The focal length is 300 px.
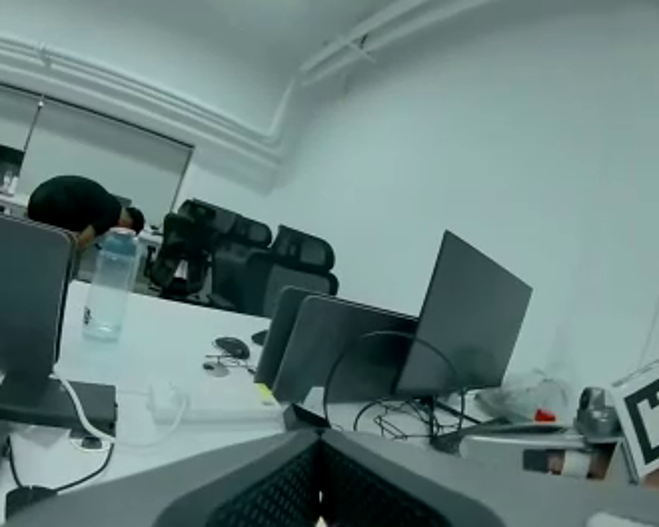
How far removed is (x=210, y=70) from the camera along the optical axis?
272.4 cm

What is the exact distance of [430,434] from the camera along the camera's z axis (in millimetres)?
651

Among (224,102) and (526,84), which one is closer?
(526,84)

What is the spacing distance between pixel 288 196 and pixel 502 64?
229.0cm

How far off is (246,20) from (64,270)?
3516 millimetres

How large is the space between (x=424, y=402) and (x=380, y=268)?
3.736ft

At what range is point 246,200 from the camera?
3.524 m

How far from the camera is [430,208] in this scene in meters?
1.705

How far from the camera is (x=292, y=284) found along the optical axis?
55.00 inches

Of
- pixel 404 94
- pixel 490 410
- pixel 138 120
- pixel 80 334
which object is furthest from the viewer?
pixel 138 120

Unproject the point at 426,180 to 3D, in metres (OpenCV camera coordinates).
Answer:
(0.594, -0.512, 1.785)

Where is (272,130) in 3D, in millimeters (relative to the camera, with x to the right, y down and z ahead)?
(-577, -1379, 2951)

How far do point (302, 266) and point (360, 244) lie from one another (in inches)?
30.39

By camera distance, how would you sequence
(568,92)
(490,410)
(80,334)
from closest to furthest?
(80,334) < (490,410) < (568,92)

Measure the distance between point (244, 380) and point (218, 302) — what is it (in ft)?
3.593

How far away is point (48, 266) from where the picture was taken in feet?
1.077

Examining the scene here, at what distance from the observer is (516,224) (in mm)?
1284

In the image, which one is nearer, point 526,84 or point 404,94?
point 526,84

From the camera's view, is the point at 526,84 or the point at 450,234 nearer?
the point at 450,234

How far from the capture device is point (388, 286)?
1.803 m

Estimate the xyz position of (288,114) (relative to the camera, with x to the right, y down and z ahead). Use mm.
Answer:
(-464, -1743, 3311)

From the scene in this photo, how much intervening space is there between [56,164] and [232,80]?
6.908ft

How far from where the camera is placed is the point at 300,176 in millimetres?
3093
